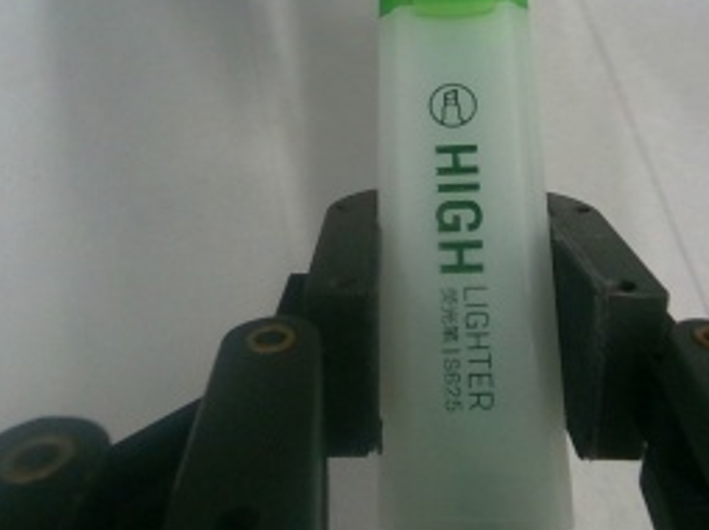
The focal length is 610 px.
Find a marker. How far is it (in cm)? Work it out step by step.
Location: (473, 411)
Edges: (381, 210), (546, 207)
Apparent size = √((546 - 381)² + (210 - 207)²) = 165 px
Physical size ≈ 2.1 cm
Depth = focal length × physical size / apparent size = 610 × 2.1 / 165 = 7.8 cm
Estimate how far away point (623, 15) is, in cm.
17.0
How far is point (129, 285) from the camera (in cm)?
13.7
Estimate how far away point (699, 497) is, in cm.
6.1
